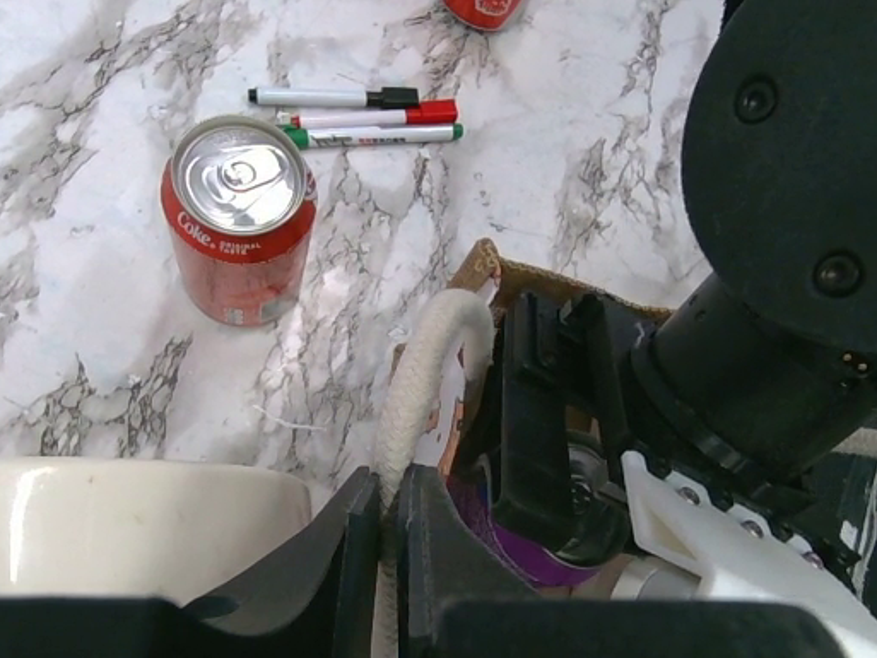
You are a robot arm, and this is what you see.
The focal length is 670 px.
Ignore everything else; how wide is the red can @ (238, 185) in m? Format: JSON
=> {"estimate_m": 0.059}
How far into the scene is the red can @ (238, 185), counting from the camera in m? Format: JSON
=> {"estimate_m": 0.271}
